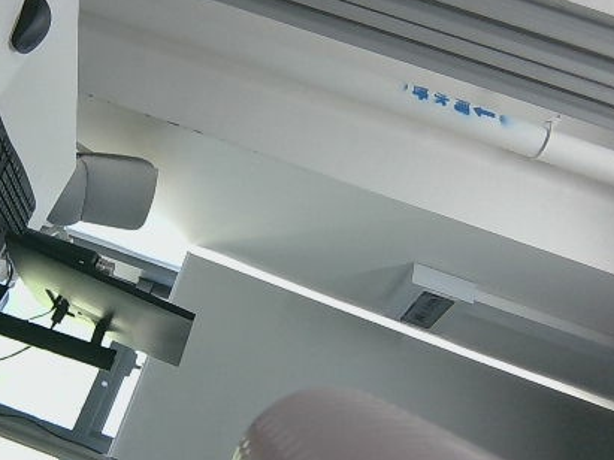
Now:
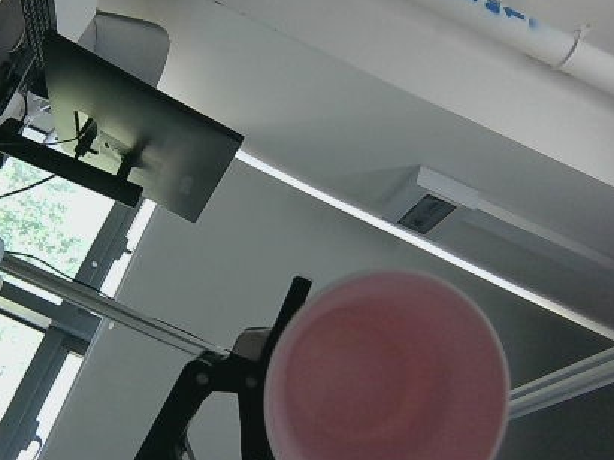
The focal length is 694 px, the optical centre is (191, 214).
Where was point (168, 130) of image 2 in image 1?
[129, 309]
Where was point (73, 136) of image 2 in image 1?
[50, 305]
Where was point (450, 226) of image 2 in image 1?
[452, 319]
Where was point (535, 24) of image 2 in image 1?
[506, 120]
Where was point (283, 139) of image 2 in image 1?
[278, 247]
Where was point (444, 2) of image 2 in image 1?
[415, 108]
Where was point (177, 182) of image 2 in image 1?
[149, 343]
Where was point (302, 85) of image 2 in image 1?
[288, 199]
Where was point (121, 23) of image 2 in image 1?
[108, 160]
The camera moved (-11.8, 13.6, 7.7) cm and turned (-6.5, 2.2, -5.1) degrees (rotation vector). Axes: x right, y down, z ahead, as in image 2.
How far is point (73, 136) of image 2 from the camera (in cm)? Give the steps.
Match in image 1: (50, 305)
Lens distortion: small
Without the rotation = (50, 305) rotated by (6.5, -2.2, 5.1) degrees = (19, 212)
Shift in y = 212 - 136 = 76 px
Pixels from centre = 212 - 214 = -2 px
Depth = (focal length · move down - pixels from centre · move ahead) / shift = (694 · 13.6 - (-2) · 7.7) / 76 = (9438.4 - (-15.4)) / 76 = 9453.8 / 76 = 124.4 cm
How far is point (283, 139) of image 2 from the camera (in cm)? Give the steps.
Match in image 1: (278, 247)
Lens distortion: small
Without the rotation = (278, 247) rotated by (6.5, -2.2, 5.1) degrees = (251, 175)
Shift in y = 175 - 139 = 36 px
Pixels from centre = 175 - 214 = -39 px
Depth = (focal length · move down - pixels from centre · move ahead) / shift = (694 · 13.6 - (-39) · 7.7) / 36 = (9438.4 - (-300.3)) / 36 = 9738.7 / 36 = 270.5 cm
